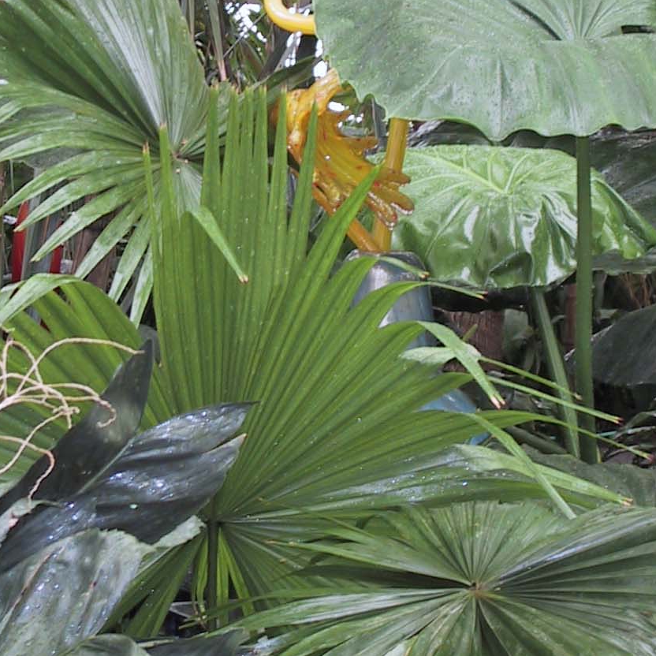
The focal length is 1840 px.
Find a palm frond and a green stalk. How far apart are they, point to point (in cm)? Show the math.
Palm frond: pixel (296, 364), depth ~ 252.0 cm
Green stalk: pixel (586, 300), depth ~ 312.9 cm
Difference across the image ~ 49.1 cm
Depth difference = 312.9 - 252.0 = 60.9 cm
Straight-line distance = sqrt(difference across the image**2 + depth difference**2) = sqrt(49.1**2 + 60.9**2) = 78.2 cm
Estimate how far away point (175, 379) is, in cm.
255.4
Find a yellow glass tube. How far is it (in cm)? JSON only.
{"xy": [391, 164], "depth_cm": 299.2}
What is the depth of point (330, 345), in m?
2.510
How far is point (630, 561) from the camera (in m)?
2.401
